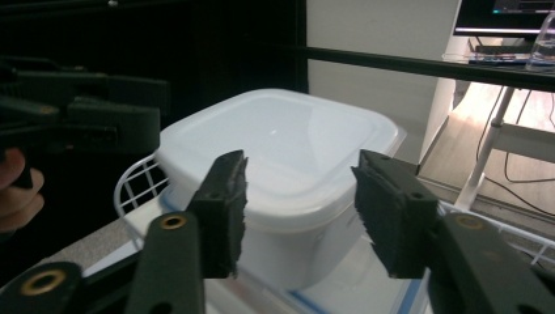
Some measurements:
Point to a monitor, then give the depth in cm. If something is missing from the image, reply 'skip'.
x=507, y=16, 114 centimetres
